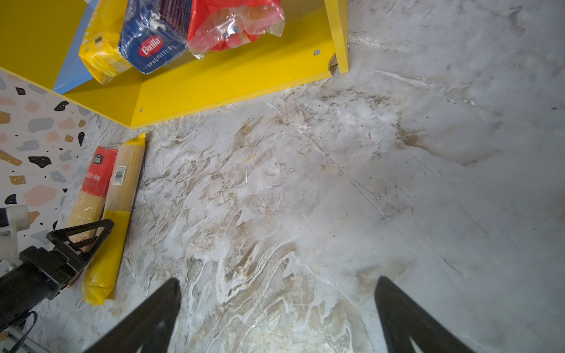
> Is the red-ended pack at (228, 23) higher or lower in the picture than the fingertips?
higher
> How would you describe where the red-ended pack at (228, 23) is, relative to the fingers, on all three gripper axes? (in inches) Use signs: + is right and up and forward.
(-1.4, +4.6, +4.9)
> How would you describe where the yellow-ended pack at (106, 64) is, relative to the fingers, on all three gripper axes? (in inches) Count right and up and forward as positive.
(-7.3, +3.6, +7.3)
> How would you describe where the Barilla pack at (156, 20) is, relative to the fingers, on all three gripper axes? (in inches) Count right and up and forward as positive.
(-3.8, +4.7, +5.3)
